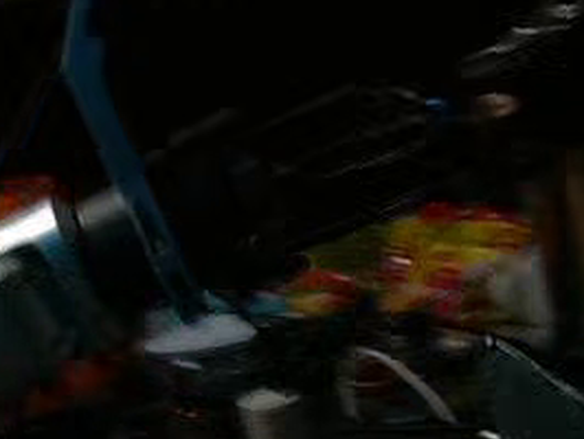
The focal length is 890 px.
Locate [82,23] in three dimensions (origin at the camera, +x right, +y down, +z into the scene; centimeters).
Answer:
(-6.1, -5.8, 25.6)

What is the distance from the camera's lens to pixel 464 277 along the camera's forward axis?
896 mm

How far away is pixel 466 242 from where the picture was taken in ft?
3.012

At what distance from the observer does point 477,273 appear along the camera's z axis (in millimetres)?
889

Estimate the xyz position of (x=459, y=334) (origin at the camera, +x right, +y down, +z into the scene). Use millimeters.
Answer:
(144, 101, 824)

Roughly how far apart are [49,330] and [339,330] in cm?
58.9

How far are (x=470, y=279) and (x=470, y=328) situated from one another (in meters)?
0.056

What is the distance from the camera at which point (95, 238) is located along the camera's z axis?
30.7cm

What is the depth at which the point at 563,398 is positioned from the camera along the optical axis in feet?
0.311

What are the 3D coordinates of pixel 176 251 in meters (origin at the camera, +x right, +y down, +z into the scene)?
(-0.039, 0.010, 0.301)

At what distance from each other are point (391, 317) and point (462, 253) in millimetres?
93

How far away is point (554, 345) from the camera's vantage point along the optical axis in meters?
0.651

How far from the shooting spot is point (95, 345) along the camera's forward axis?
12.55 inches

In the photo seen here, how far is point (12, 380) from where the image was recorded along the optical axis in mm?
308

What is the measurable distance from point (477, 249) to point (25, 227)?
2.152 ft

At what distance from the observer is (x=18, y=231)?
0.310 m

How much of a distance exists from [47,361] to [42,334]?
11mm

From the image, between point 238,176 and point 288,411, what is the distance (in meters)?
0.231
